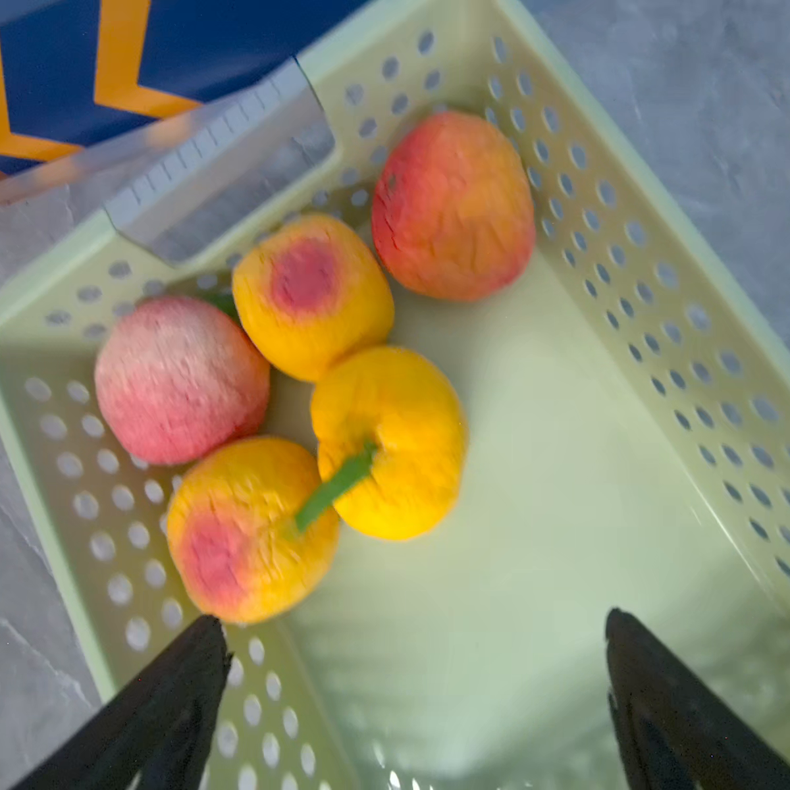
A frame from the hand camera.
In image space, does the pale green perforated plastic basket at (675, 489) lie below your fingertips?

no

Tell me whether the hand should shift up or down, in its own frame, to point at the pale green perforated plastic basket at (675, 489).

down

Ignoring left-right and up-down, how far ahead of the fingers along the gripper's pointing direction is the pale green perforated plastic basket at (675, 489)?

about 8.6 cm

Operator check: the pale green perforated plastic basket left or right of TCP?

right

